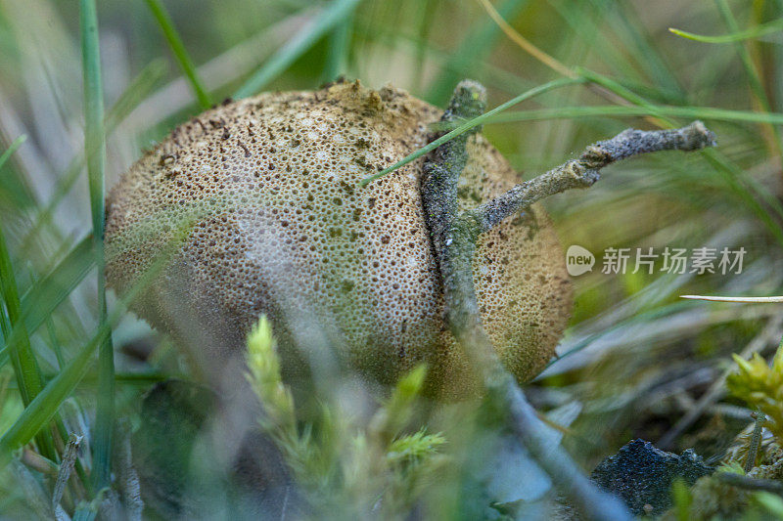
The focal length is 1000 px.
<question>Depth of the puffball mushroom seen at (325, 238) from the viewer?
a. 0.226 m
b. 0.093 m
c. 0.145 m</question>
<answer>b. 0.093 m</answer>
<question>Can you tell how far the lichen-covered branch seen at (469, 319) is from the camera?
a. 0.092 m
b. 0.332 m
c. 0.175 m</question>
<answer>a. 0.092 m</answer>
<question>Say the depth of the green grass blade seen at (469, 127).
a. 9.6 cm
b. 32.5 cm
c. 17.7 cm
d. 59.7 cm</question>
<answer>a. 9.6 cm</answer>
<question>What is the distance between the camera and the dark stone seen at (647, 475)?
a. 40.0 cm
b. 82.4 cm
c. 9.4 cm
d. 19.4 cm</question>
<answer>c. 9.4 cm</answer>
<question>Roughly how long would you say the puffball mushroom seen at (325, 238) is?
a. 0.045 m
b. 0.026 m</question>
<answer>a. 0.045 m</answer>
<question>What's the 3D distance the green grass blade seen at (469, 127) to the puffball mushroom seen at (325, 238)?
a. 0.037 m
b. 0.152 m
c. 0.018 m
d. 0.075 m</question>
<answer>c. 0.018 m</answer>
